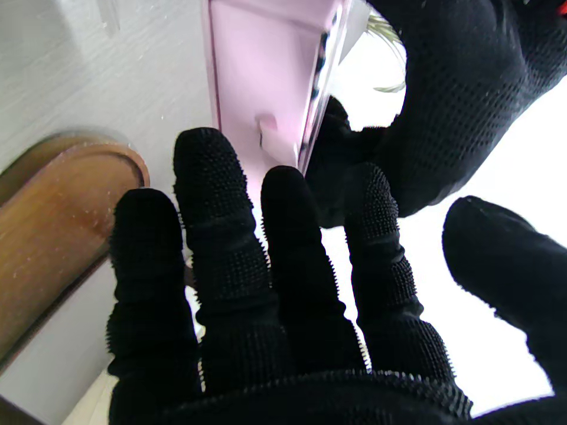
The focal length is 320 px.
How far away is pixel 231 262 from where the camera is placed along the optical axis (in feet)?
0.263

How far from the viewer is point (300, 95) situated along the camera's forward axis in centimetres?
10.4

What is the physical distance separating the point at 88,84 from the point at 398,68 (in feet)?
2.107

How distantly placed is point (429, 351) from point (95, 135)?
247 mm

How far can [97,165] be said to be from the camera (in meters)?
0.235

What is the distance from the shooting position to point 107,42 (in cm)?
21.4

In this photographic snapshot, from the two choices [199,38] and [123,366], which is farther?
[199,38]

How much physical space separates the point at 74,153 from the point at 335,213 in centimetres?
16.9

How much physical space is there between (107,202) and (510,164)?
2.095 feet

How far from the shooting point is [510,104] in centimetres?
11.2

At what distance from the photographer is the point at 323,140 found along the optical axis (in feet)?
0.595

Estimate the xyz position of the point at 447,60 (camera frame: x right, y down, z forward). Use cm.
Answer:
(5.5, -5.1, 10.3)

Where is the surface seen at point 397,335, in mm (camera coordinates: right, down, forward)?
(35, 38, 96)

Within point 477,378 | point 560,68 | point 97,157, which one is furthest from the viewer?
point 477,378

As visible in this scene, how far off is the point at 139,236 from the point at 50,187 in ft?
0.519

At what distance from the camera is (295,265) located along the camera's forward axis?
0.318 feet

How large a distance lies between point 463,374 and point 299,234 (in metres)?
0.438

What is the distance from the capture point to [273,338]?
78 millimetres

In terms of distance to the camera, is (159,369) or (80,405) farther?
(80,405)

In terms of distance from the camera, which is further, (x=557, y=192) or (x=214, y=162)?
(x=557, y=192)

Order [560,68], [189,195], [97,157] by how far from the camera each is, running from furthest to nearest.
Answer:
[97,157]
[560,68]
[189,195]

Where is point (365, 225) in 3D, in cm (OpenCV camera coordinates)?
(2.7, 0.4, 10.2)

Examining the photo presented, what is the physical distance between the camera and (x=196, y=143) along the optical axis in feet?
0.273
